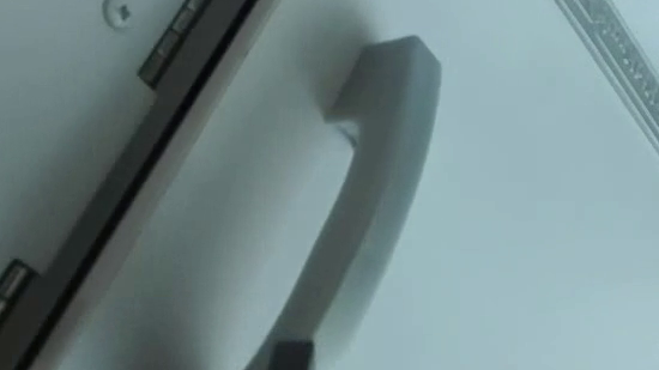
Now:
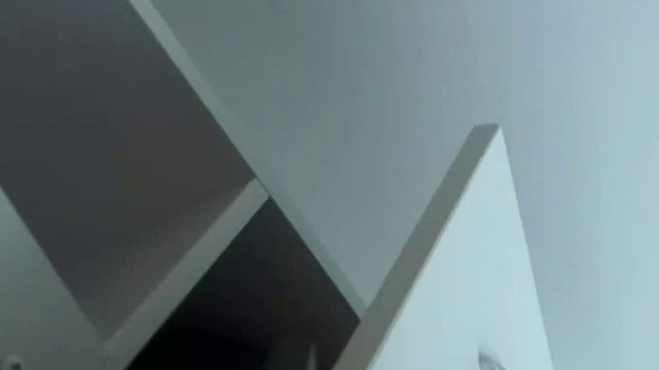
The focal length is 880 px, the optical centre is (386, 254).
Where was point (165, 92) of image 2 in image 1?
out of view
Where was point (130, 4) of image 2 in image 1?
out of view
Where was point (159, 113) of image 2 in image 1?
out of view
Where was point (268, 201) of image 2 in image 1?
out of view
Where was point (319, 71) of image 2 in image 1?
out of view
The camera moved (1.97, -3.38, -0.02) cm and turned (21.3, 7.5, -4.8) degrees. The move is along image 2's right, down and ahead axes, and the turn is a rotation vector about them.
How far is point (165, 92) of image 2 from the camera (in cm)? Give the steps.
Same point in image 1: out of view, so can't triangulate
Depth by eye ≈ 32.9 cm
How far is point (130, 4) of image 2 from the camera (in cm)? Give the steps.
Same point in image 1: out of view, so can't triangulate
Depth by eye ≈ 31.4 cm
